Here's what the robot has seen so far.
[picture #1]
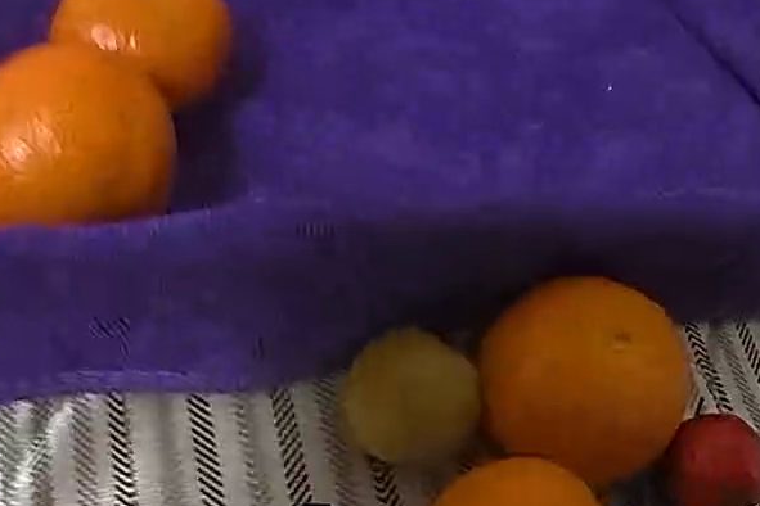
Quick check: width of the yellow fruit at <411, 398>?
0.024 m
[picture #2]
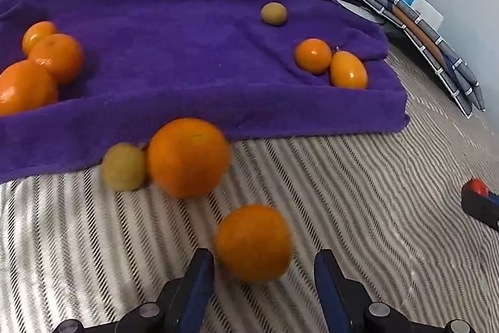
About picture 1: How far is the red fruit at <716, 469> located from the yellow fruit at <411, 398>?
0.058 m
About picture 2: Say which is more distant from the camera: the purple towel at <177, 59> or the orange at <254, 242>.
The purple towel
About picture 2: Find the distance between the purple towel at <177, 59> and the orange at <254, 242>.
0.154 m
